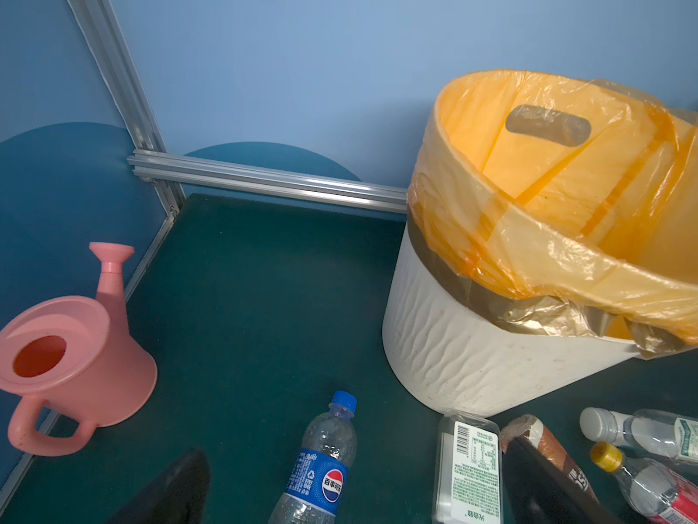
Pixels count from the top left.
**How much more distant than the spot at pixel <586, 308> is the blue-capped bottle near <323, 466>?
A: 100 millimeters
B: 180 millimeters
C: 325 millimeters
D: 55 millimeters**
A: 100 millimeters

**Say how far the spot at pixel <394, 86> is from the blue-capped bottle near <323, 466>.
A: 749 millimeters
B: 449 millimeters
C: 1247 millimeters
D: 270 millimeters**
B: 449 millimeters

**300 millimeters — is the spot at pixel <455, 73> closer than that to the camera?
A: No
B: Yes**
A: No

